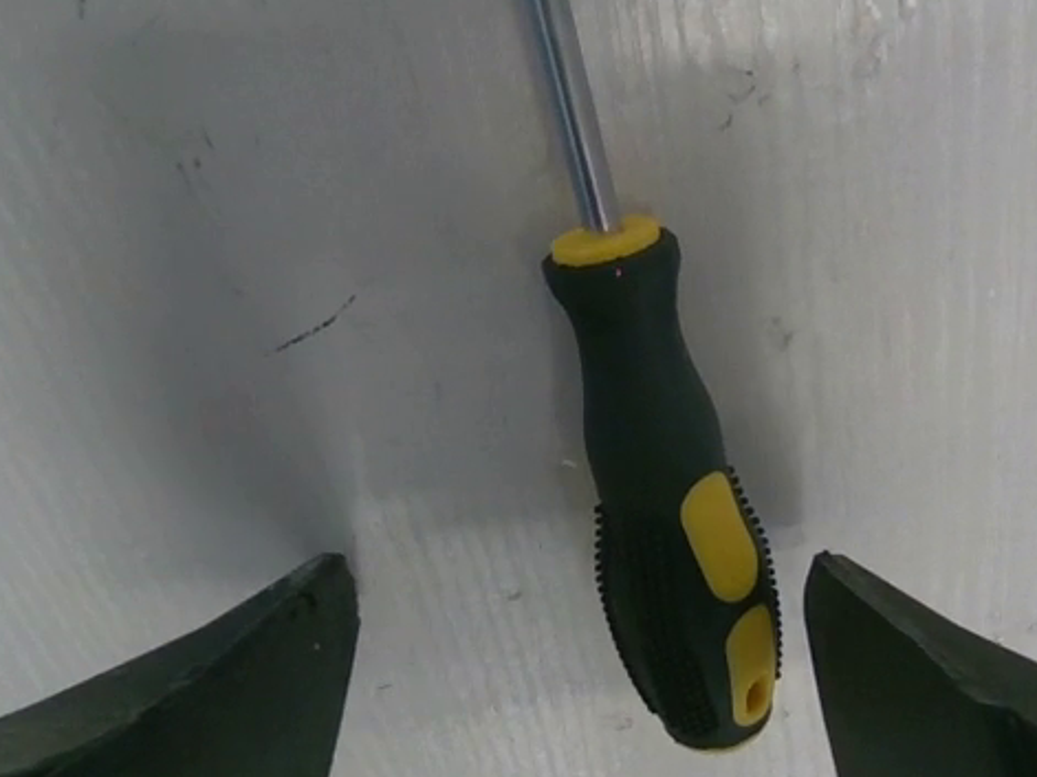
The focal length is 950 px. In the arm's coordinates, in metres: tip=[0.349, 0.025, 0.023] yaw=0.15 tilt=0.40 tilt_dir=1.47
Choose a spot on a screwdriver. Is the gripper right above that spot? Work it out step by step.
Screwdriver: pixel (683, 560)
Spot straight below the gripper: (582, 573)
Gap right in the image ≈ 0.013 m
Gap up in the image ≈ 0.012 m
Image right, in the arm's axes = (cos(yaw), sin(yaw)) = (cos(0.15), sin(0.15)) = (0.989, 0.149)
Image up, in the arm's axes = (-sin(yaw), cos(yaw)) = (-0.149, 0.989)
Move = gap right · image right + gap up · image up = 0.013 · (0.989, 0.149) + 0.012 · (-0.149, 0.989) = (0.011, 0.014) m
New position = tip + move = (0.349, 0.025) + (0.011, 0.014) = (0.360, 0.039) m
Distance to move = √(0.011² + 0.014²) = 0.018 m
Lined up (within 0.02 m)? 0.018 < 0.02, so yes
